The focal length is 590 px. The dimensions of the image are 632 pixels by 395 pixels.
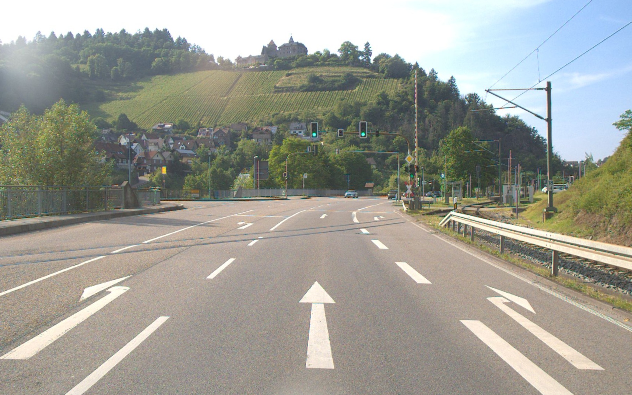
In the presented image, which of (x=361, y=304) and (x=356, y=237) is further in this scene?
(x=356, y=237)

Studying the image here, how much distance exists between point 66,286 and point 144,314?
2.56 metres

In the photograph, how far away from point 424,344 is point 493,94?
3006cm

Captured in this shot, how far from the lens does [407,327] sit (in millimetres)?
6917

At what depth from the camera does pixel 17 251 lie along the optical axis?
14193mm

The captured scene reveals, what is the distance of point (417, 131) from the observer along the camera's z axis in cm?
5084

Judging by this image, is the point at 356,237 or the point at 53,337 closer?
the point at 53,337

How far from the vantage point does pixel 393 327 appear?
6894 millimetres

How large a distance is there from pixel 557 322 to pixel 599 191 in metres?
22.0

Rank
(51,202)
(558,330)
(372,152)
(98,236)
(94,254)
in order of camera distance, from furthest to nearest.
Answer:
1. (372,152)
2. (51,202)
3. (98,236)
4. (94,254)
5. (558,330)

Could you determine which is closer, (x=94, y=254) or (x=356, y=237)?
(x=94, y=254)

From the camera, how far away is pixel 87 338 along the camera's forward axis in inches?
243

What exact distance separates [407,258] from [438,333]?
7.52 m

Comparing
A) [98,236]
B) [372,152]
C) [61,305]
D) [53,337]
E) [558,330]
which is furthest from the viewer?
[372,152]

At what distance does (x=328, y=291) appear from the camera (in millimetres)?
9376

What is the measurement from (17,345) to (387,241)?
14119 mm

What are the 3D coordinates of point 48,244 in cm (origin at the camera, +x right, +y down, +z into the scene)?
(-708, 119, 1578)

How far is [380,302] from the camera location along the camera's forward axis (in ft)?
27.7

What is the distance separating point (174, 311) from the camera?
758 centimetres

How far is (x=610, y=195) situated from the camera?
83.9 feet

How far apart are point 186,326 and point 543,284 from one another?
22.3 feet

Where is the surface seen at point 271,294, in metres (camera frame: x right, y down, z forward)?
(-0.67, 1.40, 9.05)

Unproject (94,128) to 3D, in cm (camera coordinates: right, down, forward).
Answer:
(-1015, -300, 2734)
